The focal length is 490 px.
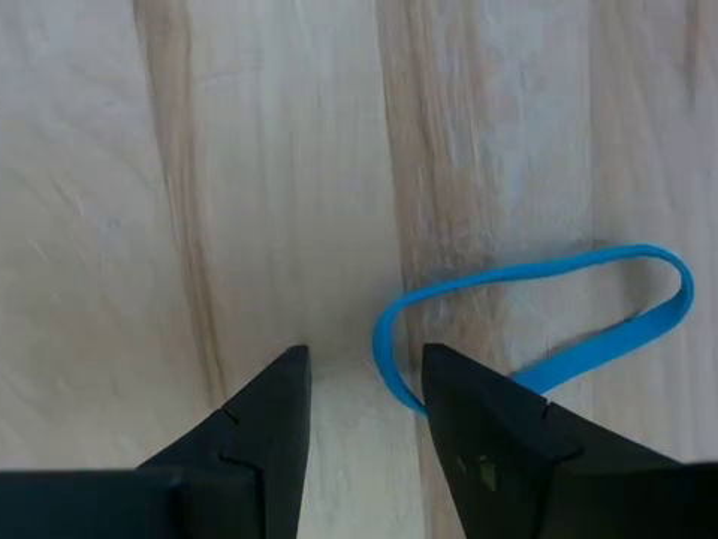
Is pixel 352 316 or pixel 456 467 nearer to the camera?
pixel 456 467

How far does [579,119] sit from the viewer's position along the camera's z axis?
4.35 inches

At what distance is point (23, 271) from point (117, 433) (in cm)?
3.9

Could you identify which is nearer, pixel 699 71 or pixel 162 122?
pixel 162 122

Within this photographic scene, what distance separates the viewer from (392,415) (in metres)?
0.11

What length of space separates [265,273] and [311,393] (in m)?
0.03

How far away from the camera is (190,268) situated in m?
0.10

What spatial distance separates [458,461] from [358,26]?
0.277 feet

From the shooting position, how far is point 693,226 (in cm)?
12.2

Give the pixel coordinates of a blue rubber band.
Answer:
(537,324)

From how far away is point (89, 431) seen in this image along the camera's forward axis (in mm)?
98

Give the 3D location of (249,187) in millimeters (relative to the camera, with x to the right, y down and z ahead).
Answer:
(-22, -17, 97)

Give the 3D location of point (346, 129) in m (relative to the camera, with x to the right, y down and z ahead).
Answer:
(-0.003, -0.029, 0.099)

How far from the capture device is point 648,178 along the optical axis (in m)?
0.12

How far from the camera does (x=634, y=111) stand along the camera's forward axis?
0.372 feet

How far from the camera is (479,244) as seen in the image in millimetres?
110

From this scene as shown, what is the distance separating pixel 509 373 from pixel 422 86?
2.70 inches
